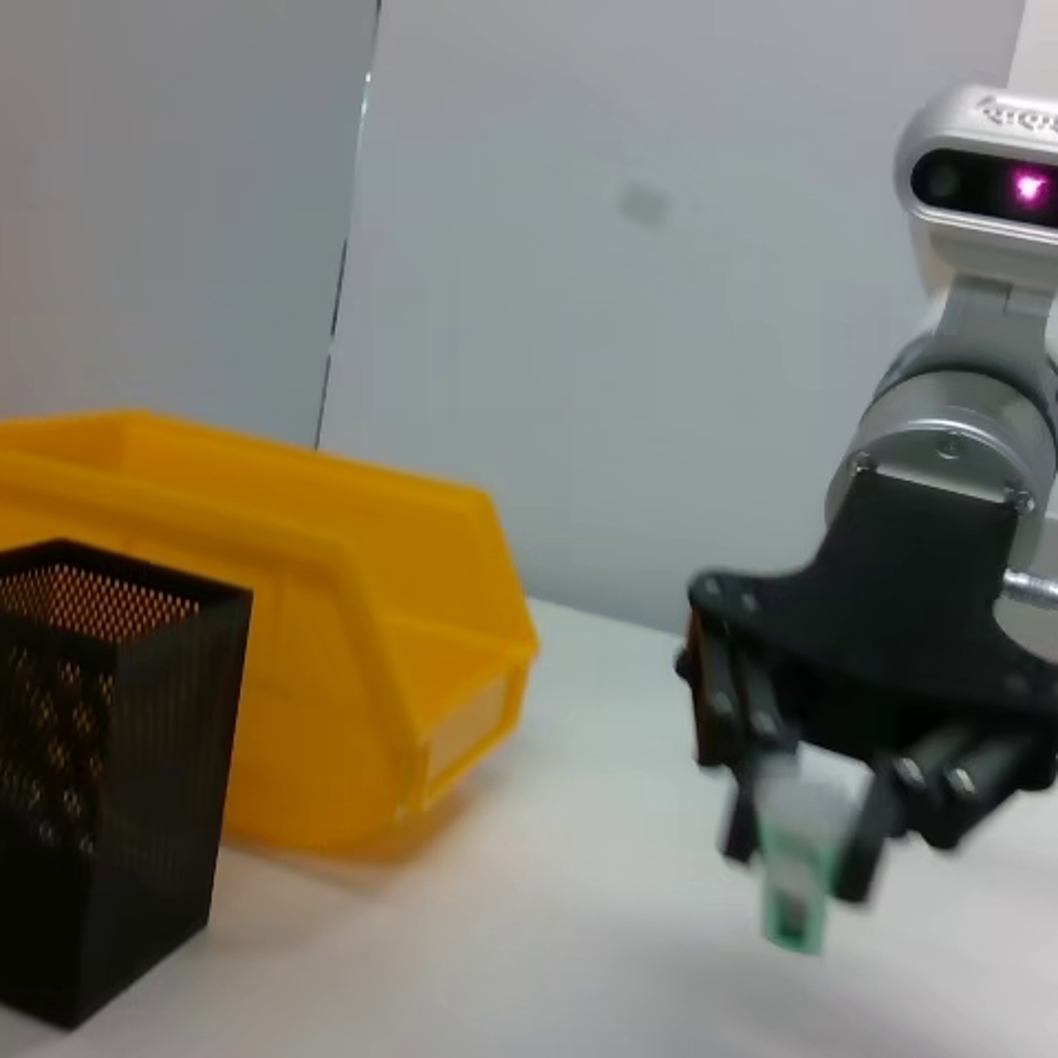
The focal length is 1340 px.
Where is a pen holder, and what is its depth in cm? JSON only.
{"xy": [60, 772], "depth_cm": 35.1}
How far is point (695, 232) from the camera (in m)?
0.879
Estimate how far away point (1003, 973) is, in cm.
48.8
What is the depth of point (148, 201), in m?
0.710
